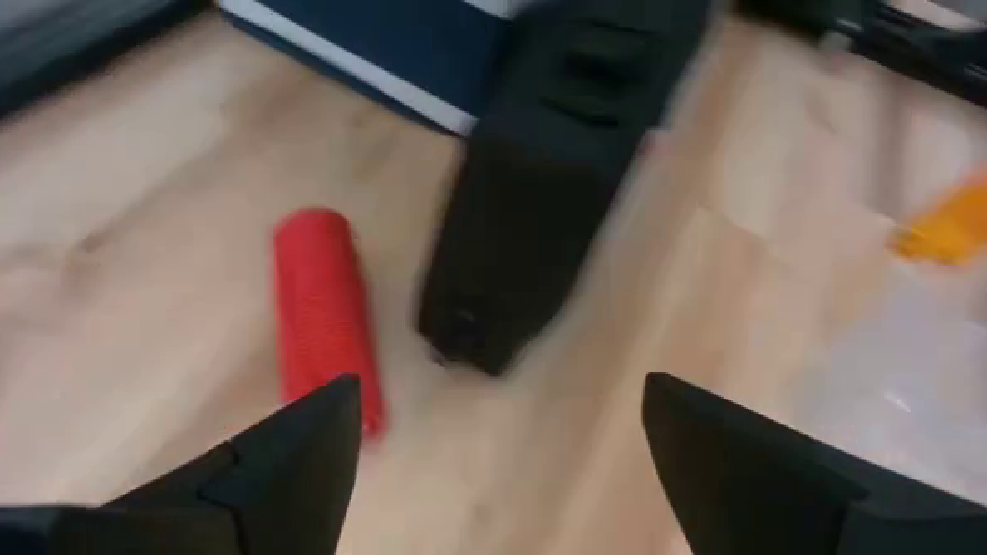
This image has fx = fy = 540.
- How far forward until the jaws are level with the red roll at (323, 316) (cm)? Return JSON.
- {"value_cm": 11}
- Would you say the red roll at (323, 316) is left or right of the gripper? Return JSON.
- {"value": "left"}
